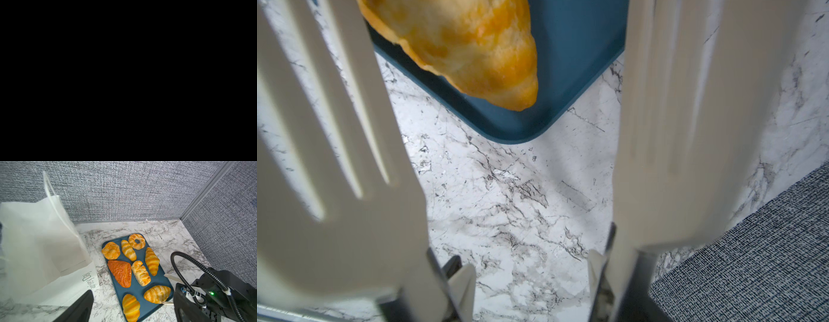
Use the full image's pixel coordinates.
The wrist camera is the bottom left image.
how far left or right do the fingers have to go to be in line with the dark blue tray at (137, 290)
right by 2.8 cm
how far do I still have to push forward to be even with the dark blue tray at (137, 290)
22.0 cm
